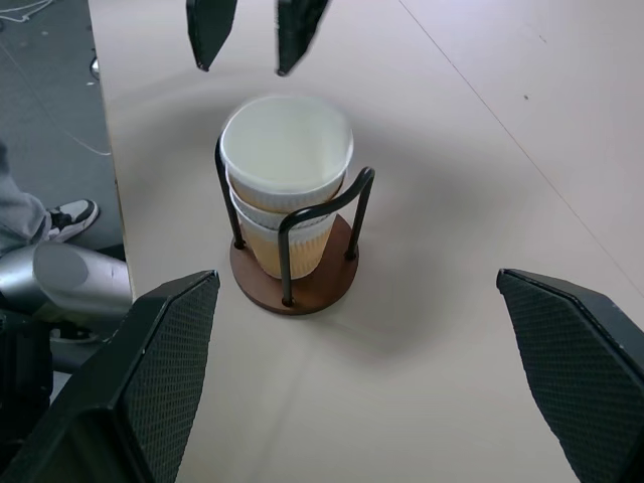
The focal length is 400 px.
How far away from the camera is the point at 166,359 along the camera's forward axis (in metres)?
0.07

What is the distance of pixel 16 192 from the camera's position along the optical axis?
925 millimetres

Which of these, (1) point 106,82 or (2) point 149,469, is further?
(1) point 106,82

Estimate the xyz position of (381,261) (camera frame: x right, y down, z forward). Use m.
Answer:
(0.056, 0.017, 0.335)

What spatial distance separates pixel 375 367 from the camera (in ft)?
0.95

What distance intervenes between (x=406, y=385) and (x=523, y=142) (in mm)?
300

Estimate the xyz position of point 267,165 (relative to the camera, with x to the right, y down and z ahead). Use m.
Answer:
(-0.025, -0.038, 0.199)

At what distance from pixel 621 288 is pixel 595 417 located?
352mm

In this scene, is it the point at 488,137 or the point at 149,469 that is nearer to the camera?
the point at 149,469

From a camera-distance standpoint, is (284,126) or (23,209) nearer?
(284,126)

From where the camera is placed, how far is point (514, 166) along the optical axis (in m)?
0.41

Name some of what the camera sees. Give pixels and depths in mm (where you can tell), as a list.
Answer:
- wire cup holder [295,280]
- paper cups [284,179]: 197 mm

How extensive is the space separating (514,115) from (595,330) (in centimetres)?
44.3

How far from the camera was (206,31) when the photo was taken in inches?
7.92

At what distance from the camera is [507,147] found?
0.42 metres

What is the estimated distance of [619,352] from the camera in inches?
2.49

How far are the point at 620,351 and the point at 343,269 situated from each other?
261 millimetres

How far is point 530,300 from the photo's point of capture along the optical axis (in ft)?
0.29
